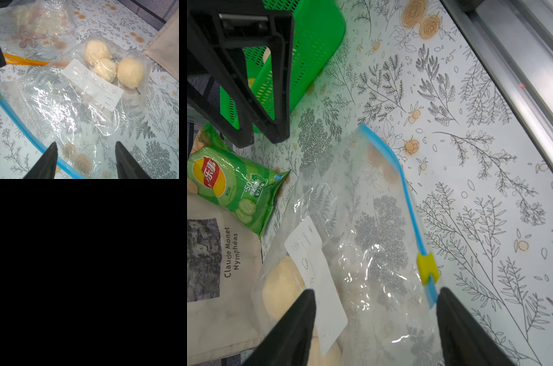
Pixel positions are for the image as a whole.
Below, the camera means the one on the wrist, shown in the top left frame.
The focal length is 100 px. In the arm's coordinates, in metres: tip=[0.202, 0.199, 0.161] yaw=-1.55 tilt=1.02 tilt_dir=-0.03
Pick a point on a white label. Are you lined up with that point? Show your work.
White label: at (92, 84)
Where the gripper would land if lowered straight down: (79, 152)
Gap right in the picture ≈ 0.032 m
Gap up in the picture ≈ 0.168 m
Picture right, in the arm's axes = (cos(yaw), sin(yaw)) = (cos(-1.55), sin(-1.55)) = (0.021, -1.000)
Picture up, in the arm's axes = (-sin(yaw), cos(yaw)) = (1.000, 0.021)
Move = gap right × picture right + gap up × picture up = 0.032 × (0.021, -1.000) + 0.168 × (1.000, 0.021) = (0.169, -0.028) m
New position = tip + move = (0.202, 0.199) + (0.169, -0.028) = (0.371, 0.171) m
Length of the move = √(0.169² + (-0.028)²) = 0.171 m
Lined up (within 0.02 m)? 0.171 ≥ 0.02, so no
